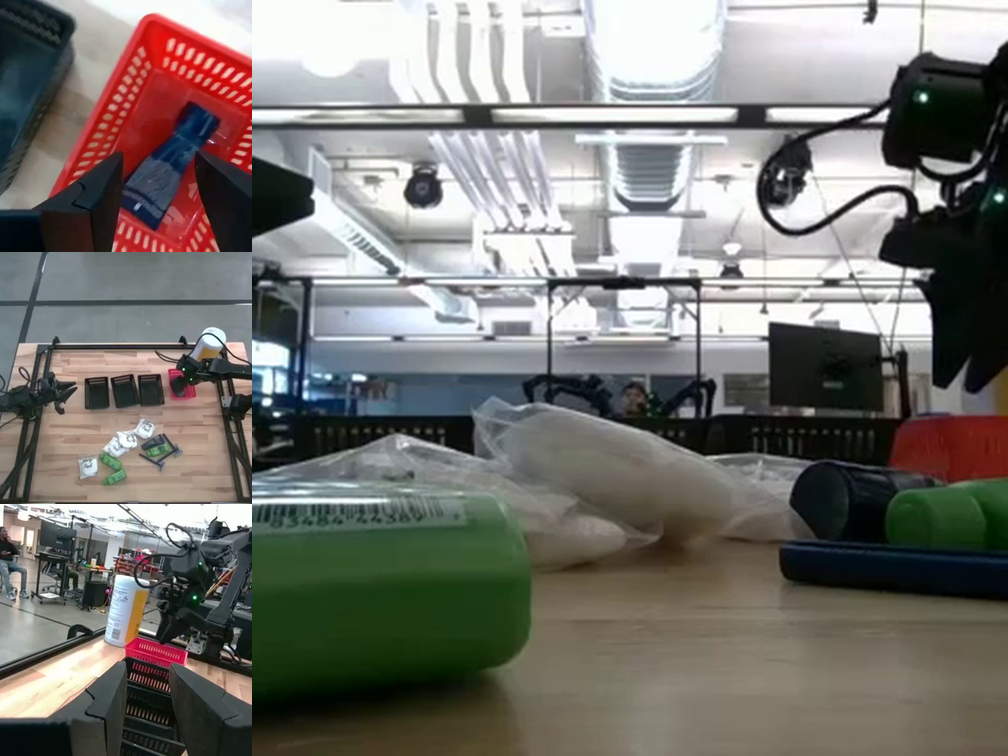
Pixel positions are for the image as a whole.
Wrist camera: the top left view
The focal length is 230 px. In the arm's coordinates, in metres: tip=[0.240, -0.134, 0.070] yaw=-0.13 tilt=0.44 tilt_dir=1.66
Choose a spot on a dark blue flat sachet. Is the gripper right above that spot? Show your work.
Dark blue flat sachet: pixel (172, 157)
Spot straight below the gripper: (165, 155)
Gap right in the picture ≈ 0.005 m
Gap up in the picture ≈ -0.002 m
Picture right, in the arm's axes = (cos(yaw), sin(yaw)) = (cos(-0.13), sin(-0.13)) = (0.992, -0.130)
Picture up, in the arm's axes = (-sin(yaw), cos(yaw)) = (0.130, 0.992)
Move = gap right * picture right + gap up * picture up = 0.005 * (0.992, -0.130) + (-0.002) * (0.130, 0.992) = (0.005, -0.003) m
Target = tip + move = (0.240, -0.134) + (0.005, -0.003) = (0.245, -0.137) m
Distance to move = sqrt(0.005^2 + (-0.003)^2) = 0.006 m
Lined up (within 0.02 m)? 0.006 < 0.02, so yes
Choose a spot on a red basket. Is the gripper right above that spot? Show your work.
Red basket: pixel (235, 57)
Spot straight below the gripper: (165, 155)
Gap right in the picture ≈ 0.041 m
Gap up in the picture ≈ 0.059 m
Picture right, in the arm's axes = (cos(yaw), sin(yaw)) = (cos(-0.13), sin(-0.13)) = (0.992, -0.130)
Picture up, in the arm's axes = (-sin(yaw), cos(yaw)) = (0.130, 0.992)
Move = gap right * picture right + gap up * picture up = 0.041 * (0.992, -0.130) + 0.059 * (0.130, 0.992) = (0.048, 0.053) m
Target = tip + move = (0.240, -0.134) + (0.048, 0.053) = (0.288, -0.081) m
Distance to move = sqrt(0.048^2 + 0.053^2) = 0.072 m
Lined up (within 0.02 m)? 0.072 >= 0.02, so no
